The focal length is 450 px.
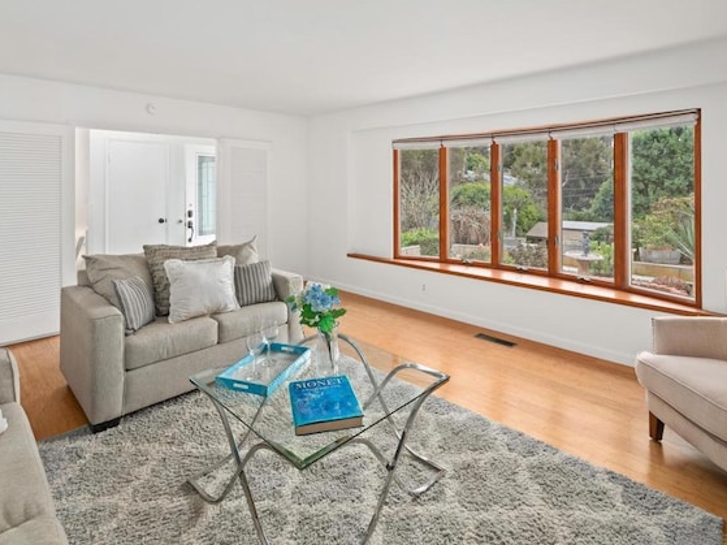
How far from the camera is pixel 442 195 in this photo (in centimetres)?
528

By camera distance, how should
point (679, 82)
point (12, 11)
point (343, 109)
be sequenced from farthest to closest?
point (343, 109) → point (679, 82) → point (12, 11)

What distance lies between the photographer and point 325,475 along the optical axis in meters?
2.13

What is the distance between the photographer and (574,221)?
4327mm

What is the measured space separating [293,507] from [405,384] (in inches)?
27.8

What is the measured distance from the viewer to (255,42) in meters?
3.16

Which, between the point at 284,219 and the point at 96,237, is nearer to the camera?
the point at 96,237

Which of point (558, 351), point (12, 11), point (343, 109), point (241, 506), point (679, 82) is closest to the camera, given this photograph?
point (241, 506)

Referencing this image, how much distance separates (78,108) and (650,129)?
5.13m

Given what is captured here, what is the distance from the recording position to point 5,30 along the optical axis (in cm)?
292

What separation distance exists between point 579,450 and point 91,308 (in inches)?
109

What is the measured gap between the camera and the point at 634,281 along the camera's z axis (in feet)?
13.0

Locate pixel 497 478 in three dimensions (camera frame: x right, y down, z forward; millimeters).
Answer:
(624, 955, 2106)

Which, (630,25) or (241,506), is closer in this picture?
(241,506)

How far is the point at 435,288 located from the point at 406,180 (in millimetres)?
1427

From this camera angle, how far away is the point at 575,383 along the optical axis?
325 centimetres

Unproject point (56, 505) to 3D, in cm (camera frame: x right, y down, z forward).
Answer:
(-129, 98, 191)

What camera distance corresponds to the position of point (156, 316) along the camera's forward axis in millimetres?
3064

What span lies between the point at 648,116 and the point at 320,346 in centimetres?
327

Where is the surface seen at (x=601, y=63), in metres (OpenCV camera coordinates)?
(1.91, -1.68, 3.61)

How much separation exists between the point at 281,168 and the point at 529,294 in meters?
3.74

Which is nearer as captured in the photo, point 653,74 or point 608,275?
point 653,74

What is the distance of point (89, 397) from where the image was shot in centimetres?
248
